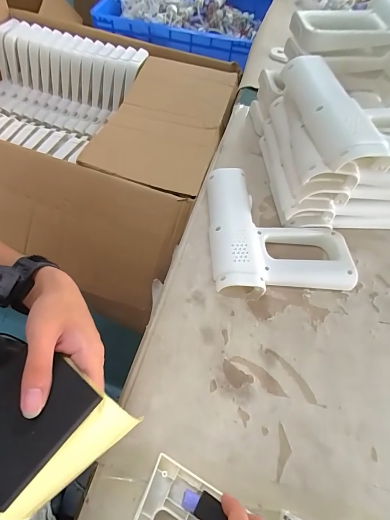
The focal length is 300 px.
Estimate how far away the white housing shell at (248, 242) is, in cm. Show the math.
Edges: (211, 267), (356, 268)
True span ≈ 21.1 cm
Span in pixels = √((356 − 211)² + (268 − 267)²) = 145 px
Depth = focal length × true span / span in pixels = 300 × 21.1 / 145 = 43.7 cm
